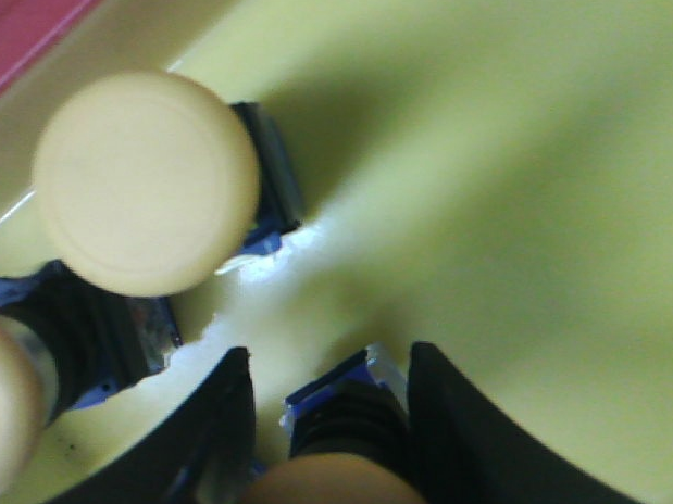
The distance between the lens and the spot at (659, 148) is 15.4 cm.
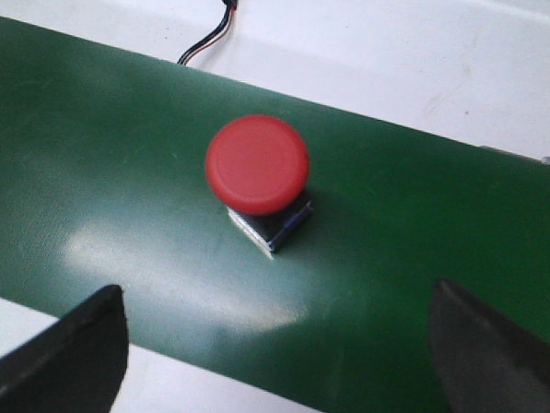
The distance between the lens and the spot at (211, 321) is 22.1 cm.
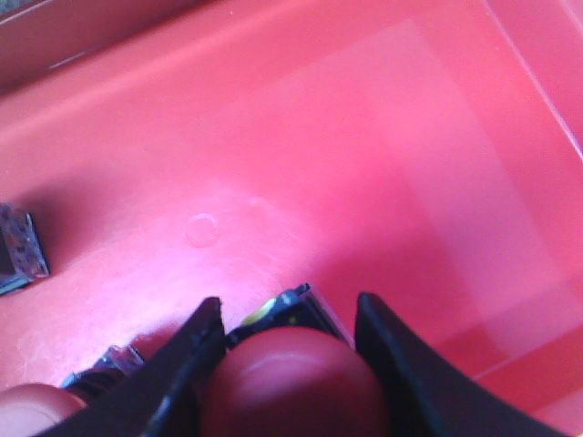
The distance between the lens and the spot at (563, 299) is 19.2 cm.
